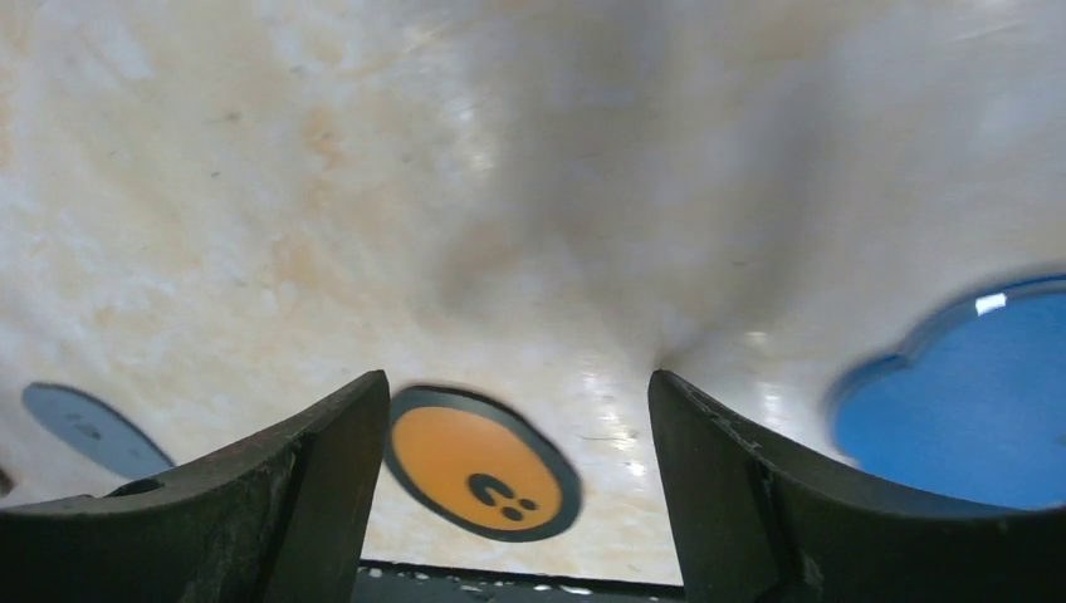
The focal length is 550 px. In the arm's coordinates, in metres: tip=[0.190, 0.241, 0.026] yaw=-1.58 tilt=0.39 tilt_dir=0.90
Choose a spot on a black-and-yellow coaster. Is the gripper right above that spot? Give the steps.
Black-and-yellow coaster: pixel (479, 467)
Going straight down, the gripper lands at: (533, 349)
Offset right in the picture ≈ -0.021 m
Offset up in the picture ≈ -0.067 m
Picture right, in the arm's axes = (cos(yaw), sin(yaw)) = (cos(-1.58), sin(-1.58)) = (-0.009, -1.000)
Picture up, in the arm's axes = (-sin(yaw), cos(yaw)) = (1.000, -0.009)
Move = offset right × picture right + offset up × picture up = -0.021 × (-0.009, -1.000) + (-0.067) × (1.000, -0.009) = (-0.067, 0.022) m
Goal = tip + move = (0.190, 0.241) + (-0.067, 0.022) = (0.123, 0.263) m
Distance to move = √((-0.067)² + 0.022²) = 0.071 m
Lined up (within 0.02 m)? 0.071 ≥ 0.02, so no
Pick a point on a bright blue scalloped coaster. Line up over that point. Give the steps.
Bright blue scalloped coaster: pixel (953, 407)
Going straight down, the gripper lands at: (533, 349)
Offset right in the picture ≈ 0.106 m
Offset up in the picture ≈ 0.009 m (measured in the arm's xy plane; from this camera angle, the point appears below the landing spot)
Picture right, in the arm's axes = (cos(yaw), sin(yaw)) = (cos(-1.58), sin(-1.58)) = (-0.009, -1.000)
Picture up, in the arm's axes = (-sin(yaw), cos(yaw)) = (1.000, -0.009)
Move = offset right × picture right + offset up × picture up = 0.106 × (-0.009, -1.000) + 0.009 × (1.000, -0.009) = (0.008, -0.106) m
Goal = tip + move = (0.190, 0.241) + (0.008, -0.106) = (0.198, 0.135) m
Distance to move = √(0.008² + (-0.106)²) = 0.106 m
Lined up to begin with (within 0.02 m)? 0.106 ≥ 0.02, so no
